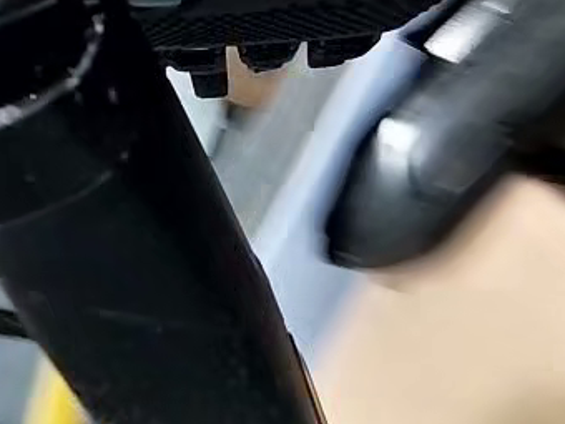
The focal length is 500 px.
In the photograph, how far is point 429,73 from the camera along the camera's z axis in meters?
0.315

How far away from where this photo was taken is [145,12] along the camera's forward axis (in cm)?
6.1

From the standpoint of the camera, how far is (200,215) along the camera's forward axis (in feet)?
0.205

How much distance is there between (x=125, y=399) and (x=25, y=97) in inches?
1.71

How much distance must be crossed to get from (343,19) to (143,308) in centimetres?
4.9

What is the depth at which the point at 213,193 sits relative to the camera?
2.60 inches

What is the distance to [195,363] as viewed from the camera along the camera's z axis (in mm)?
69

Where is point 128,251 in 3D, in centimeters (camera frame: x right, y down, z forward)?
(-1.8, 0.5, 5.8)

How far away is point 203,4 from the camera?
61 millimetres

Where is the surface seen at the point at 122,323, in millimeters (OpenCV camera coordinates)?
(-20, 14, 63)

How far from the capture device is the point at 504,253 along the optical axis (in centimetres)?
30.1

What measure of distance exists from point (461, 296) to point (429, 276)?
1.13 inches

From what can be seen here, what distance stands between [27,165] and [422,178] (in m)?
0.283

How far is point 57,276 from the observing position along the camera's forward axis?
0.189ft

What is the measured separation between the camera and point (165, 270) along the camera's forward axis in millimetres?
61

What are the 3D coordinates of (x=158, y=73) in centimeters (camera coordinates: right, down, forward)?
(-1.5, -1.7, 5.9)

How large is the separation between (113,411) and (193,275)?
0.025m
